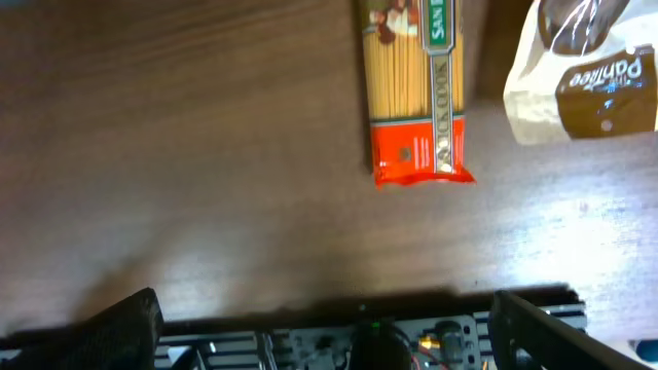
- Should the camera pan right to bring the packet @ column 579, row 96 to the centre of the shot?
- Yes
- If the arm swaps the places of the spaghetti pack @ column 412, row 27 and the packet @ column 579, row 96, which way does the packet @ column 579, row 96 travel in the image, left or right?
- Left
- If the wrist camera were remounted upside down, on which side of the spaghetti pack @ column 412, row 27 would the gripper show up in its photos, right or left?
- Right
